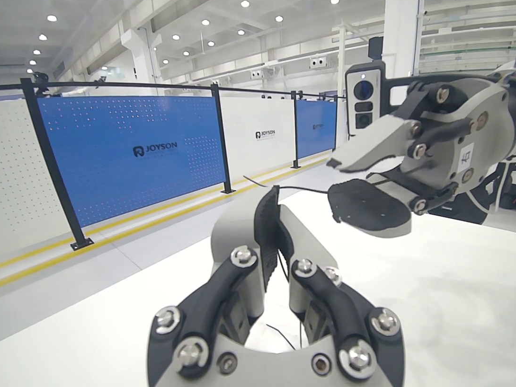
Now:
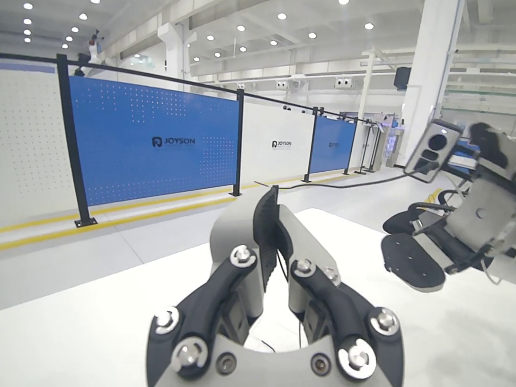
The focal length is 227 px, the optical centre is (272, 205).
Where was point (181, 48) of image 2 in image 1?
[148, 52]
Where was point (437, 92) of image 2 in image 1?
[412, 57]
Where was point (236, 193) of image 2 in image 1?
[228, 190]
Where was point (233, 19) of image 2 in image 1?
[195, 14]
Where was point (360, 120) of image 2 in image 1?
[340, 97]
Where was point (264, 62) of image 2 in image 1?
[235, 54]
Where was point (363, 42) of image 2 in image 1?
[331, 18]
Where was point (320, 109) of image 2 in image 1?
[298, 93]
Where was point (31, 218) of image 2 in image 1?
[26, 249]
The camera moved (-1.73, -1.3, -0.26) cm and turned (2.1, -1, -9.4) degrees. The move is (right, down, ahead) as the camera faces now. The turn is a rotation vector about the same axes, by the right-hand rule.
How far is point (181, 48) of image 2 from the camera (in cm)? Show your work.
Match in image 1: (148, 52)
Lens distortion: too large to triangulate
Depth ≈ 471.1 cm
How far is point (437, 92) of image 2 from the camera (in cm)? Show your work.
Match in image 1: (412, 57)
Lens distortion: too large to triangulate
Depth ≈ 373.8 cm
